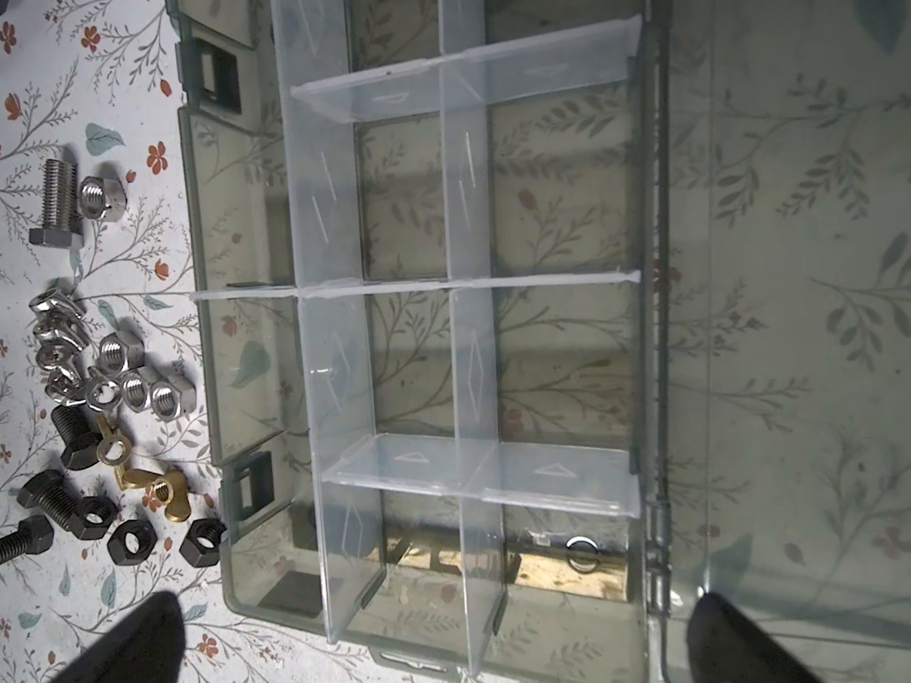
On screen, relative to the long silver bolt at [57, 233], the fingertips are lower.
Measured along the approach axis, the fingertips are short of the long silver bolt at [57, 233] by 9 inches.
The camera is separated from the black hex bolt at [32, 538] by 14 inches.
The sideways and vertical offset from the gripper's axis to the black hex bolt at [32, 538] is 11 inches to the left and 8 inches down.
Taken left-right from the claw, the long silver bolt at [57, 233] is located 9 inches to the left.
